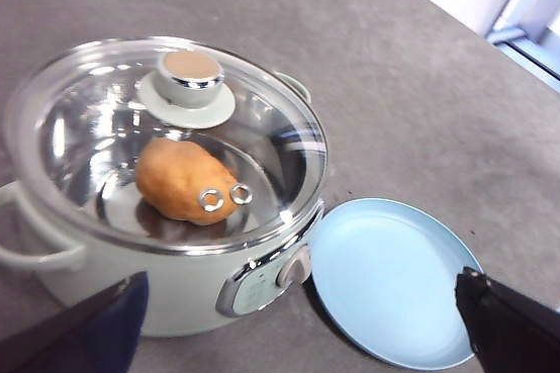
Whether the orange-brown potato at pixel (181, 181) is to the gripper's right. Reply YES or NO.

NO

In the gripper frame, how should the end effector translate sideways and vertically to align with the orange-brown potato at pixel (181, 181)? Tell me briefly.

Shift 10.1 cm to the left and 5.2 cm down.

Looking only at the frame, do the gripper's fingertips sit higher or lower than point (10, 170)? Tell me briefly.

In the frame, the gripper's fingertips appear lower than point (10, 170).

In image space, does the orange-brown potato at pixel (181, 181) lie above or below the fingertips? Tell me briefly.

In the shot, the orange-brown potato at pixel (181, 181) is above the fingertips.

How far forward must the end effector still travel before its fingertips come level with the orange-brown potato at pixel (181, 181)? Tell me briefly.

Roughly 24.0 cm.

